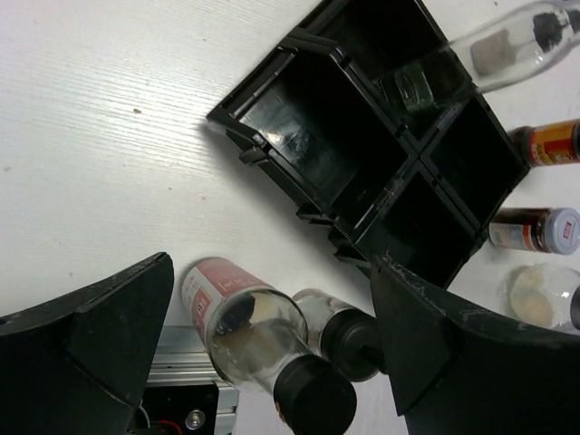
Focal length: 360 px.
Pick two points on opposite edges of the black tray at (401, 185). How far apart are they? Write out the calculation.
True size ≈ 31.5 cm
Edge pixels: (286, 36), (485, 237)
Size in pixels = √((485 - 286)² + (237 - 36)²) = 283 px
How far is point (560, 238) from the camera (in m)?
0.444
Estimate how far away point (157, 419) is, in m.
0.353
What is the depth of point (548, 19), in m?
0.269
